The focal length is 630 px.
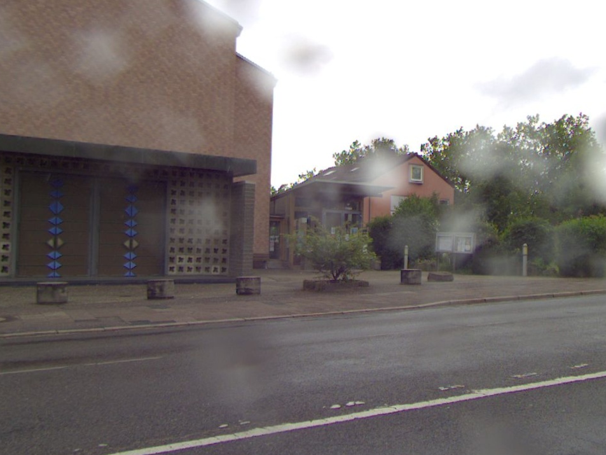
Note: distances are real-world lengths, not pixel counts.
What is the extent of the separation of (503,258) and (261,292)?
13.7m

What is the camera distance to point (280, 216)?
30.6 metres

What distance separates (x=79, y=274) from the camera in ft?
60.4

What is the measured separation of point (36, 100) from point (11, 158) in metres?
4.44

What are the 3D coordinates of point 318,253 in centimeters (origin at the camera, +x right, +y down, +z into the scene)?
(45, 68, 1729)

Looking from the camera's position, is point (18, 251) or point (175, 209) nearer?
point (18, 251)

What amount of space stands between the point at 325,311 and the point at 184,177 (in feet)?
33.5

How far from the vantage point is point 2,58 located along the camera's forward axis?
21684 millimetres

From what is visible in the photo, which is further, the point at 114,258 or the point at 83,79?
the point at 83,79

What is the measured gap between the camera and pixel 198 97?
25.1m

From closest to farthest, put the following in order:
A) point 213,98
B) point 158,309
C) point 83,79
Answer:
point 158,309 < point 83,79 < point 213,98

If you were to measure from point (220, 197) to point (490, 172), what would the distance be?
33580 millimetres

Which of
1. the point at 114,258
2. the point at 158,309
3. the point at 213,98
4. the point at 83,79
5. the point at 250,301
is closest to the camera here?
the point at 158,309

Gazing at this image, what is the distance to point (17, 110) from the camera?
2186 cm

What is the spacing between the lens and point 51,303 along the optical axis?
1253cm

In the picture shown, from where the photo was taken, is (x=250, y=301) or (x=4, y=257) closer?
(x=250, y=301)

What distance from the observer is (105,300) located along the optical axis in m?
13.0

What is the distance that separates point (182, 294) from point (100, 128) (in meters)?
11.5

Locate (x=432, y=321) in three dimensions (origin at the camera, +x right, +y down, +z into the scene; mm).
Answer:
(2117, 1464, 10064)

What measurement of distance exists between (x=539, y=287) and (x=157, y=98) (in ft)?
51.2

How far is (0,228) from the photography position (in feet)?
60.1

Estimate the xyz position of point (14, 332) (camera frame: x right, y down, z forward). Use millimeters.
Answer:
(-4319, 1520, 9684)

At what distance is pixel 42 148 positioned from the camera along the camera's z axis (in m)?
17.8
